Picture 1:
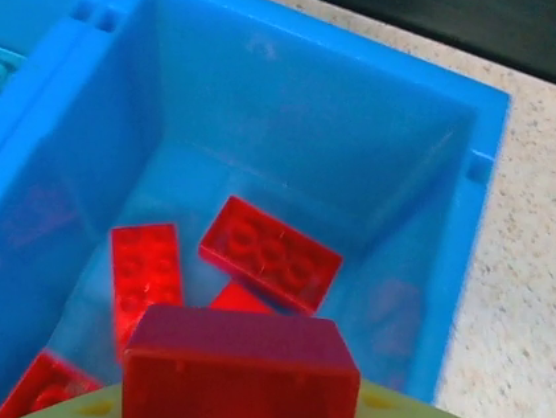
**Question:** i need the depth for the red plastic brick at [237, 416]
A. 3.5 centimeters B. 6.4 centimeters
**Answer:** B.

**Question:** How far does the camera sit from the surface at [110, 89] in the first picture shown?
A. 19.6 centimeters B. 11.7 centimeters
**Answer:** A.

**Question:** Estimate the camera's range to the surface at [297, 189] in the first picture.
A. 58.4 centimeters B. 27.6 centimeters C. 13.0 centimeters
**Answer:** B.

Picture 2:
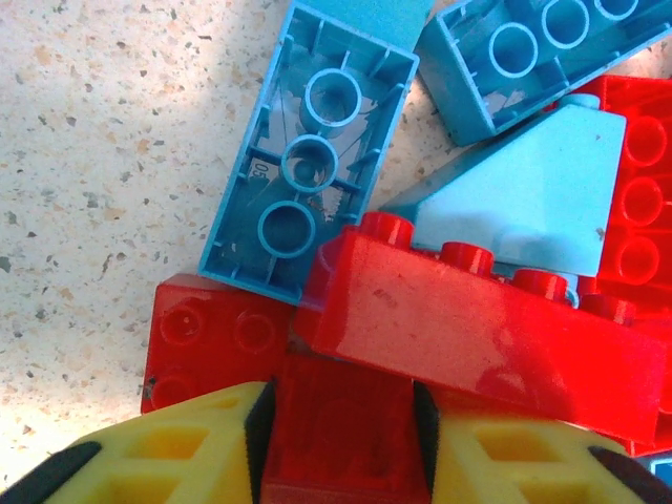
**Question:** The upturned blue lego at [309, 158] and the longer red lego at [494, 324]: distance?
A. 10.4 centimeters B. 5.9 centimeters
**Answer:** B.

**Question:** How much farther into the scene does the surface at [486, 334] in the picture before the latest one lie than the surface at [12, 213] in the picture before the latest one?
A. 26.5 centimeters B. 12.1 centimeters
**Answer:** B.

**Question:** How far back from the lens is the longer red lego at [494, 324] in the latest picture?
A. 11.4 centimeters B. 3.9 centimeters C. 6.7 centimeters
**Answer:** C.

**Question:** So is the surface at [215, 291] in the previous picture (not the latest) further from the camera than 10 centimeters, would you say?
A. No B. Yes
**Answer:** B.

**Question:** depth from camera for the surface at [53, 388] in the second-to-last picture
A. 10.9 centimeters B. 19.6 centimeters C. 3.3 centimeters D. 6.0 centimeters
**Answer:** B.

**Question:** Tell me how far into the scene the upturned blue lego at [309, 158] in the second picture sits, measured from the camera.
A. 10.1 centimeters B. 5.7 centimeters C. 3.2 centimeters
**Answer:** A.

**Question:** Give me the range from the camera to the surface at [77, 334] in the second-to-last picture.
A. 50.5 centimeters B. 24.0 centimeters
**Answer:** B.

